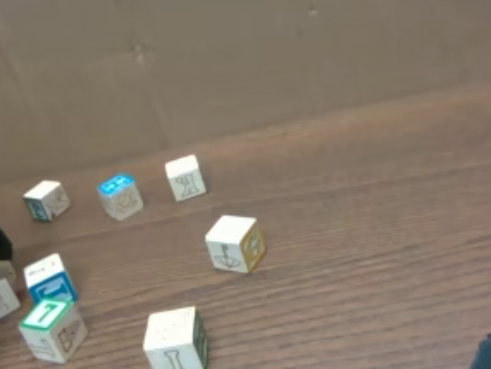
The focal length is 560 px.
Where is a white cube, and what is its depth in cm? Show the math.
Location: (174, 342)
Opposite edges: (146, 349), (205, 339)
Size in the image = √((205 - 146)² + (349 - 339)²) = 60 px
Actual size ≈ 3.6 cm
Depth = focal length · actual size / size in the image = 560 · 3.6 / 60 = 33.6 cm
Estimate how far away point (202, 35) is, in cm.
60.0
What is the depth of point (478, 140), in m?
0.482
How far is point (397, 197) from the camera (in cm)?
44.0
